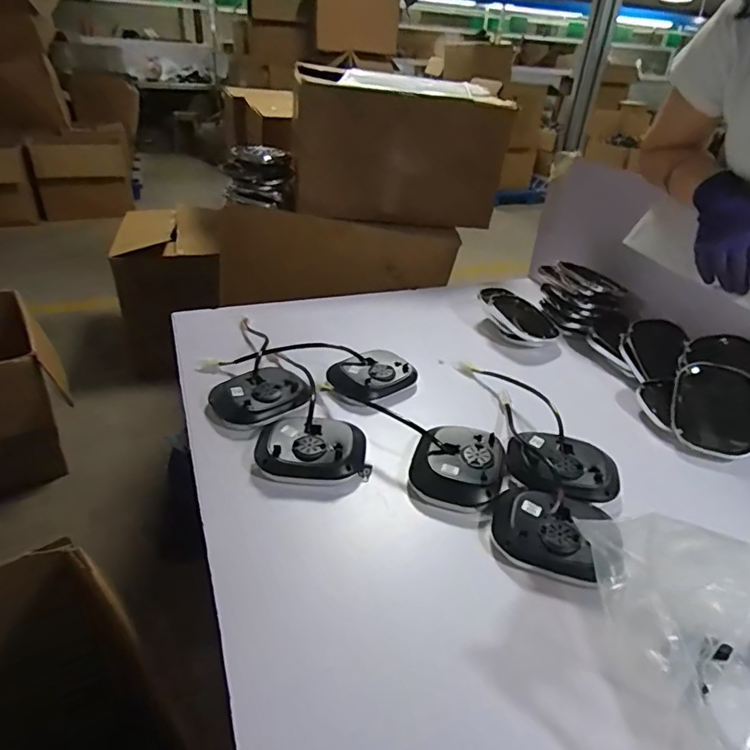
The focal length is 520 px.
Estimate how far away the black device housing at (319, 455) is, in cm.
68.1
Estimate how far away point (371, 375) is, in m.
0.821
